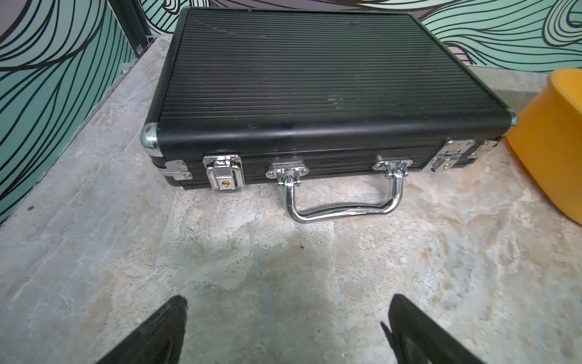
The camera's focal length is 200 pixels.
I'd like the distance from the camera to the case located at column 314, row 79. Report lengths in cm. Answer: Approximately 17.9 centimeters.
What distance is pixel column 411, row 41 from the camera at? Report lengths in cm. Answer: Approximately 23.1 centimeters.
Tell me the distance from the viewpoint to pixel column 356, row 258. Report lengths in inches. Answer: Approximately 6.5 inches.
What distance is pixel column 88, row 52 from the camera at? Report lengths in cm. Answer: Approximately 28.2 centimeters.
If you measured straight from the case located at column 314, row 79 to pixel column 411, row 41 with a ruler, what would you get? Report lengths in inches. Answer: Approximately 5.7 inches.
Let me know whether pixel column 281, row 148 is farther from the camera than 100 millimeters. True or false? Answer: True.
